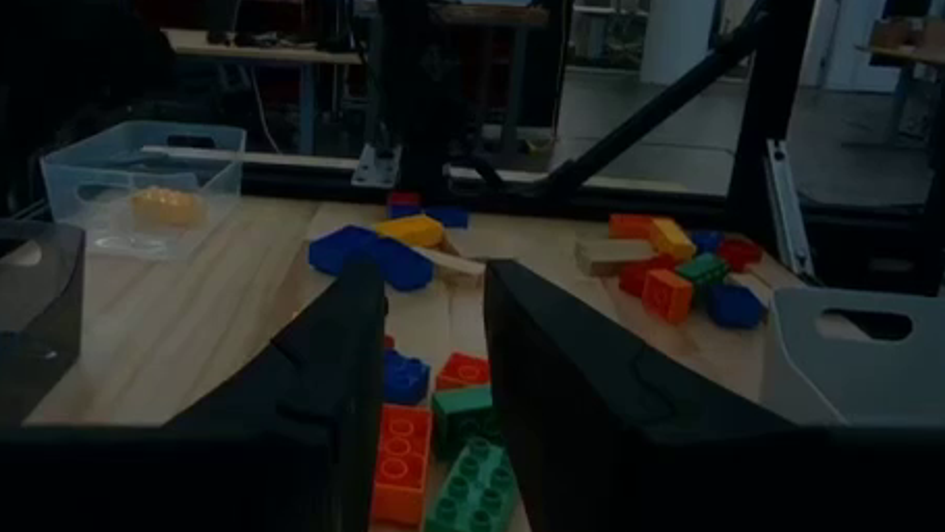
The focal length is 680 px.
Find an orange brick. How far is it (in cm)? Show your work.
Location: (669, 294)
Edges: (645, 285), (690, 307)
Span in the image = √((690 - 645)² + (307 - 285)²) = 50 px
Actual span ≈ 3.8 cm
Depth = focal length × actual span / span in the image = 680 × 3.8 / 50 = 51.7 cm
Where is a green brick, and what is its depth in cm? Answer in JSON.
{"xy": [470, 512], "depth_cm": 30.6}
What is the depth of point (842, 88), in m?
4.19
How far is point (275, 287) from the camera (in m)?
0.56
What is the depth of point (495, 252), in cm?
65.5
